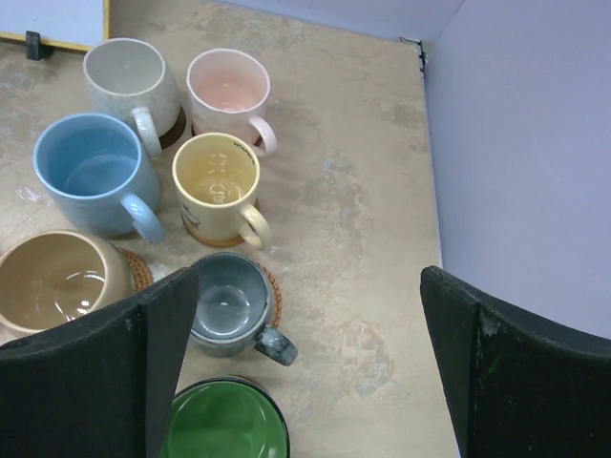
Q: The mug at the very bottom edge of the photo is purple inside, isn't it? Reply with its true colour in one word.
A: Green
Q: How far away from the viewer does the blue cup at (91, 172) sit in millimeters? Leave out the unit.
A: 412
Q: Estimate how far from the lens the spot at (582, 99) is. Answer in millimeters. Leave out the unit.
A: 349
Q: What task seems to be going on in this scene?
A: A gripper seems to be handling or arranging mugs on coasters.
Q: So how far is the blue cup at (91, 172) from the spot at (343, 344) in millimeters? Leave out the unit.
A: 341
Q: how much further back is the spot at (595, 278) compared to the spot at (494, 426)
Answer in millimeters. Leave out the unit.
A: 229
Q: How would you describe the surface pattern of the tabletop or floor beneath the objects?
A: It has a mottled, stone-like pattern.
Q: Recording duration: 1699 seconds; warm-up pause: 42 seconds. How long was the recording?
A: 1699 seconds
